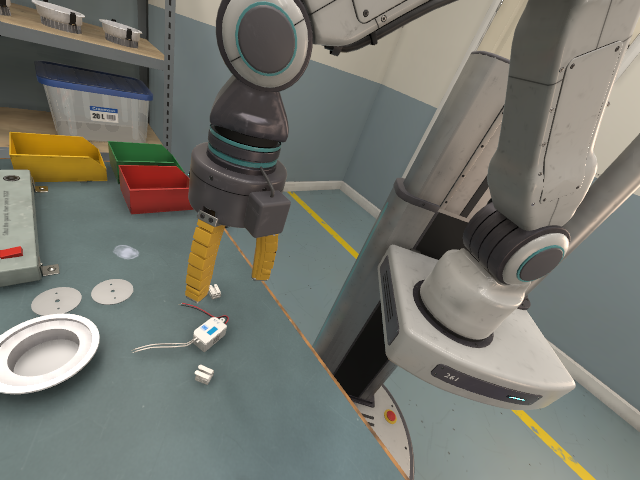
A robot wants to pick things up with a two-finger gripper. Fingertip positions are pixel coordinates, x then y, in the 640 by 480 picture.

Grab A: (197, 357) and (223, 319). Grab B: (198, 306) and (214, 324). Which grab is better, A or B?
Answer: A

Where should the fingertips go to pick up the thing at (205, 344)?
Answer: [[181, 349], [233, 326]]

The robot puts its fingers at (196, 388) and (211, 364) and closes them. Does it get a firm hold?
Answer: Yes

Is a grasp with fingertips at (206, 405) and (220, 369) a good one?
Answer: No

